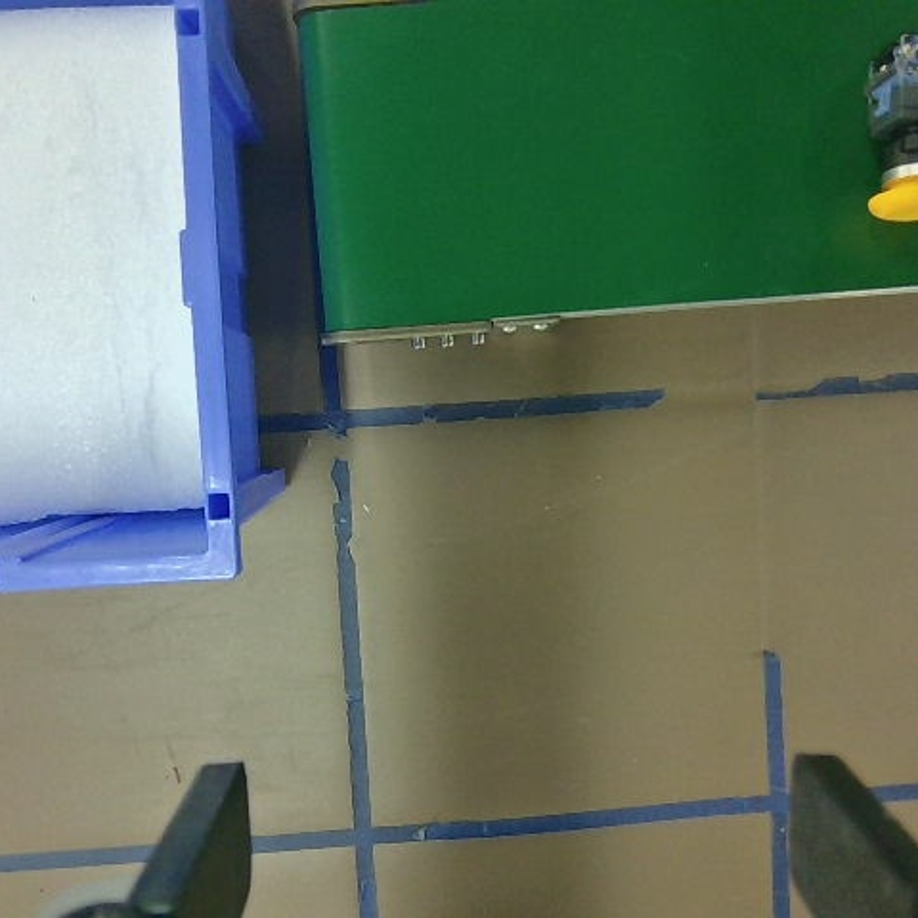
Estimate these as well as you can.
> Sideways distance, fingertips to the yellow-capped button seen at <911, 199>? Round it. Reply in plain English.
Measured left/right from the fingertips, the yellow-capped button seen at <911, 199> sits 20cm to the right.
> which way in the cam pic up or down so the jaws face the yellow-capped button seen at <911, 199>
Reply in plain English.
To line up on the yellow-capped button seen at <911, 199>, the camera view shows the gripper should go up.
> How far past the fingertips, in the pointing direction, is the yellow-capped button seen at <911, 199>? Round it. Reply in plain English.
The gripper's remaining advance to be level with the yellow-capped button seen at <911, 199> is 26cm.
